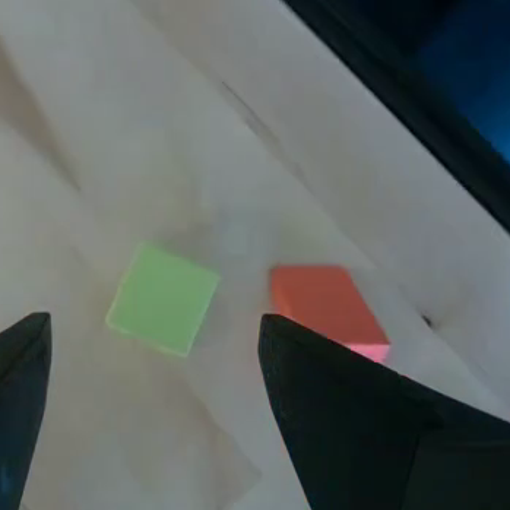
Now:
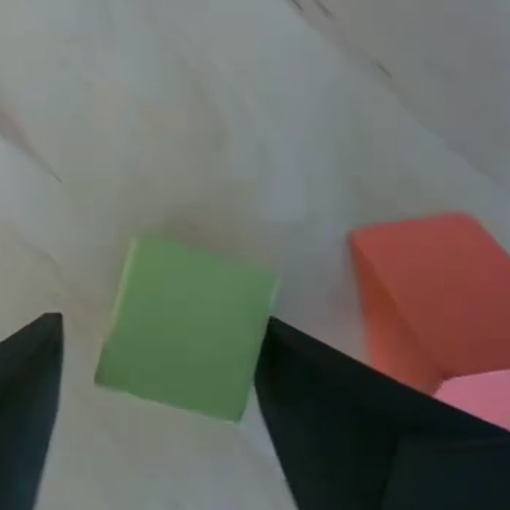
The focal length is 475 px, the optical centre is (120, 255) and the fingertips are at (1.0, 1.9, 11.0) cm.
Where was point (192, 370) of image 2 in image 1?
[163, 323]
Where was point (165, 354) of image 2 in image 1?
[149, 312]
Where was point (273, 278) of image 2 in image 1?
[215, 277]
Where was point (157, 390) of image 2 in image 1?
[142, 332]
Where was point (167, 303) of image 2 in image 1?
[154, 284]
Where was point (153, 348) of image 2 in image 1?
[143, 308]
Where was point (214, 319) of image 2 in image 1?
[179, 296]
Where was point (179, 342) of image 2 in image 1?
[158, 307]
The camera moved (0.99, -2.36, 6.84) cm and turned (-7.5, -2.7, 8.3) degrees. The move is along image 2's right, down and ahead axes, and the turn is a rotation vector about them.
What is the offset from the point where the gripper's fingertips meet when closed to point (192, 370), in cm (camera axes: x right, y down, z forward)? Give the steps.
In image 1: (163, 323)
Lens distortion: small
With the camera's turn undone = (163, 323) rotated by (7.5, 2.7, -8.3) degrees = (190, 252)
Shift in y = 252 - 370 = -118 px
Pixels from centre = 252 - 255 = -3 px
Depth = (focal length * move down - pixels from centre * move ahead) / shift = (475 * (-2.36) - (-3) * 6.84) / (-118) = (-1121 - (-20.52)) / (-118) = -1100.48 / (-118) = 9.3 cm
Right of the camera = (x - centre x) * depth / focal length = (192 - 120) * 9.3 / 475 = 1.4 cm
Down from the camera = (y - centre y) * depth / focal length = (370 - 255) * 9.3 / 475 = 2.3 cm
Offset = (right, down, depth) - fingertips = (1.4, 2.3, 9.3) - (1.0, 1.9, 11.0) = (0.4, 0.4, -1.7) cm
Between the fingers? yes
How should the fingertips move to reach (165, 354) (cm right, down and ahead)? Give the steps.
In image 1: (149, 312)
Lens distortion: small
With the camera's turn undone = (149, 312) rotated by (7.5, 2.7, -8.3) degrees = (175, 243)
Shift in y = 243 - 354 = -111 px
Pixels from centre = 243 - 255 = -12 px
Depth = (focal length * move down - pixels from centre * move ahead) / shift = (475 * (-2.36) - (-12) * 6.84) / (-111) = (-1121 - (-82.08)) / (-111) = -1038.92 / (-111) = 9.4 cm
Right of the camera = (x - centre x) * depth / focal length = (165 - 120) * 9.4 / 475 = 0.9 cm
Down from the camera = (y - centre y) * depth / focal length = (354 - 255) * 9.4 / 475 = 2.0 cm
Offset = (right, down, depth) - fingertips = (0.9, 2.0, 9.4) - (1.0, 1.9, 11.0) = (-0.1, 0.1, -1.6) cm
Between the fingers? yes
